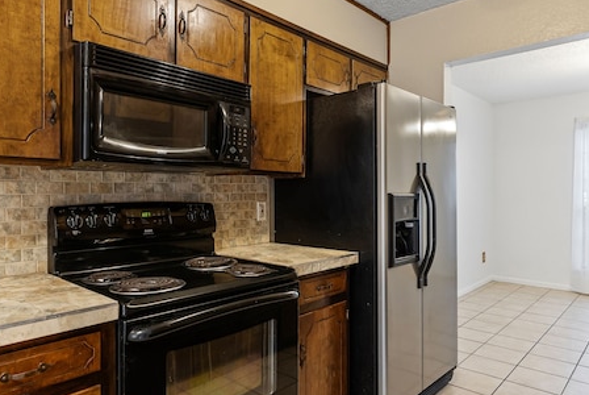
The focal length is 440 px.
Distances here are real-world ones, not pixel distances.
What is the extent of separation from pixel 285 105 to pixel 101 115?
1102 mm

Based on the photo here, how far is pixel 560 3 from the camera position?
258 centimetres

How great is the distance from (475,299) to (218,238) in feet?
12.7

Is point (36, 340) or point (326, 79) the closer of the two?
point (36, 340)

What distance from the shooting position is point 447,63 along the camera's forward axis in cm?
303

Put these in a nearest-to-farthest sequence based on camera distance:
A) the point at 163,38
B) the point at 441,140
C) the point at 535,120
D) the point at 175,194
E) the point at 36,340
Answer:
1. the point at 36,340
2. the point at 163,38
3. the point at 175,194
4. the point at 441,140
5. the point at 535,120

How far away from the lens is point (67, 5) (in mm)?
1517

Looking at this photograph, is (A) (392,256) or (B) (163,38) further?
(A) (392,256)

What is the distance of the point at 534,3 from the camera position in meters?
2.67

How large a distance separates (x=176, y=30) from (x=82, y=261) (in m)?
1.02

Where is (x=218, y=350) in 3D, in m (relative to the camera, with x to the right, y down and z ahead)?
(-0.27, 0.54, 1.53)

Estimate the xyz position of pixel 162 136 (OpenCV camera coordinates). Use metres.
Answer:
(-0.51, -0.24, 1.68)

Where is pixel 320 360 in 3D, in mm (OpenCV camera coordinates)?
(121, 777, 2100)

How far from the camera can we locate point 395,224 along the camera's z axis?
2.25 metres

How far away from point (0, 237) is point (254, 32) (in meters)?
1.46

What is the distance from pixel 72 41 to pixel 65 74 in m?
0.12

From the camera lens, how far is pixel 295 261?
204 cm

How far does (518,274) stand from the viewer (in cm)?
598

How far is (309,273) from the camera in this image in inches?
78.6

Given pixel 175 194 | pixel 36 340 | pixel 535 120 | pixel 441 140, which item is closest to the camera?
pixel 36 340

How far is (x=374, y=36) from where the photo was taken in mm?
3153

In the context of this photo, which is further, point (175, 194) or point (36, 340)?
point (175, 194)

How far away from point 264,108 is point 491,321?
331 cm
